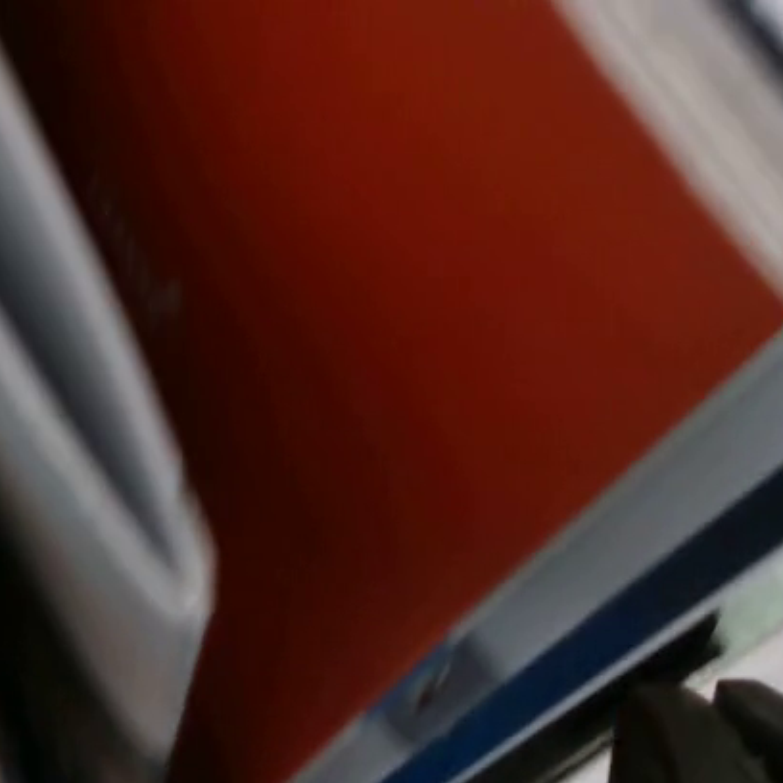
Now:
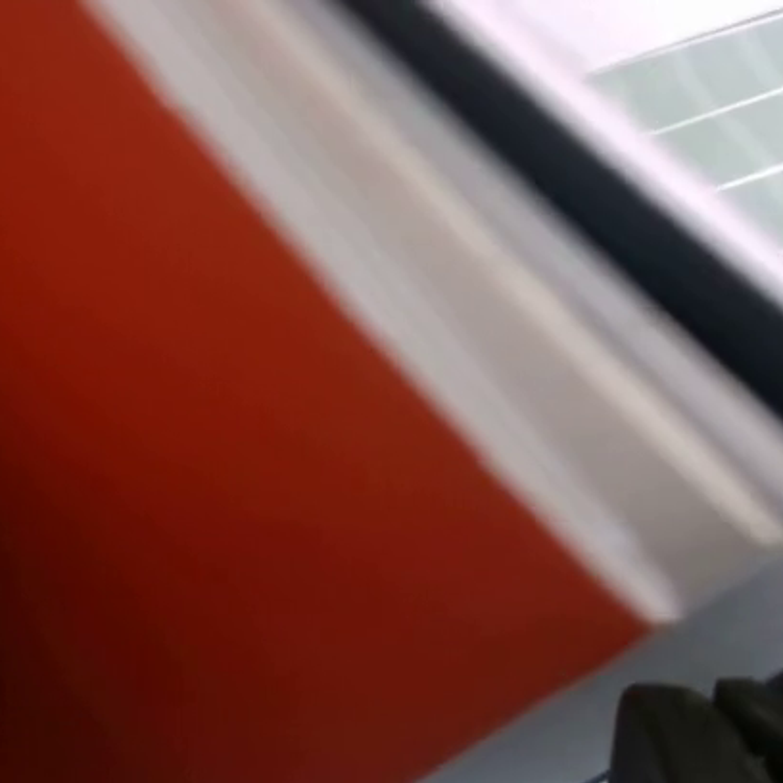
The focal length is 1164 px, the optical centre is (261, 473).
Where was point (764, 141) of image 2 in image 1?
out of view
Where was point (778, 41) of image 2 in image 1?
out of view
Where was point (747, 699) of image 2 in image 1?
on the gripper
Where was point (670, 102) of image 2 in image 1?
out of view
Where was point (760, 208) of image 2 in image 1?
out of view
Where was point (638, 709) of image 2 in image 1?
on the gripper
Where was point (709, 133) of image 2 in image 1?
out of view
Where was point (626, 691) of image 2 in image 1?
on the gripper
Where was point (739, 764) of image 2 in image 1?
on the gripper
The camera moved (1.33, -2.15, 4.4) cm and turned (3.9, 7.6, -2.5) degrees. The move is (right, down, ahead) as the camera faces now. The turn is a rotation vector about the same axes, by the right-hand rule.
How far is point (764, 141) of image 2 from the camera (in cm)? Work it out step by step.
In image 1: out of view, so can't triangulate
Depth by eye ≈ 61.8 cm
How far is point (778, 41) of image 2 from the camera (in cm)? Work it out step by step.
In image 1: out of view, so can't triangulate
Depth by eye ≈ 66.5 cm
